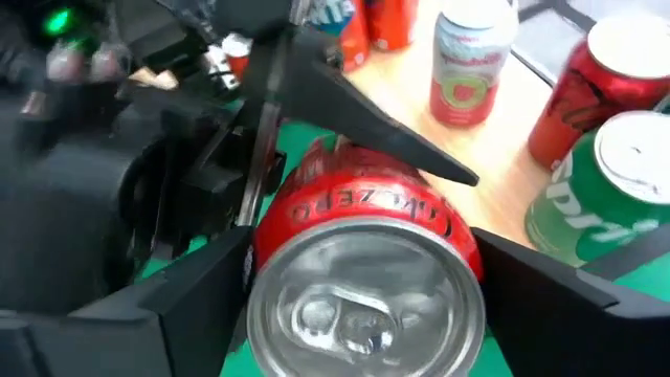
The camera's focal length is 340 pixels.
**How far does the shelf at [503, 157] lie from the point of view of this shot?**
Looks like 12.9 inches.

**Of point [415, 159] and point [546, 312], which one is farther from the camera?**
Probably point [415, 159].

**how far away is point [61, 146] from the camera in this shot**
It's roughly 3.0 inches from the lens.

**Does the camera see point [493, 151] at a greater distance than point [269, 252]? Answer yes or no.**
yes

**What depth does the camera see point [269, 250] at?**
Approximately 3.1 inches.

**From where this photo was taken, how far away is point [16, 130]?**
Around 2.8 inches.

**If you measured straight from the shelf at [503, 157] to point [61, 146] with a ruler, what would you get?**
Around 13.4 inches, point to point.

